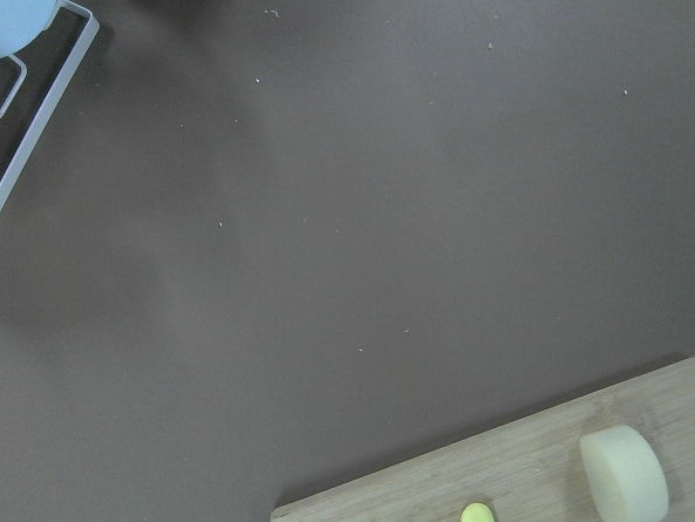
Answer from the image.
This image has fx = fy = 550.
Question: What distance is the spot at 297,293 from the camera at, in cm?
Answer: 38.6 cm

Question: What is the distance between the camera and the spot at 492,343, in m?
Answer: 0.394 m

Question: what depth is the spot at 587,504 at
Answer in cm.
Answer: 37.1 cm

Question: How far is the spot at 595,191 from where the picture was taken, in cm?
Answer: 41.5 cm

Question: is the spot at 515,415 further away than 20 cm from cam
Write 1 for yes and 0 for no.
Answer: 1

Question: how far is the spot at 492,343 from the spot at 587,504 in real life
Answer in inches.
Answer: 4.9 in

